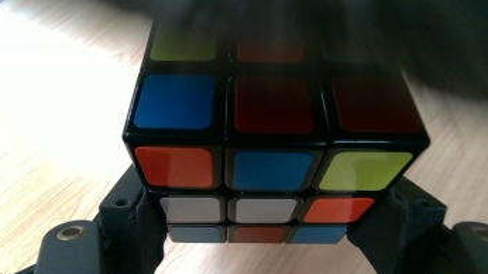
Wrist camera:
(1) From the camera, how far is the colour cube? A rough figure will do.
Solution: 6 centimetres
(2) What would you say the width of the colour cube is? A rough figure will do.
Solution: 6 centimetres
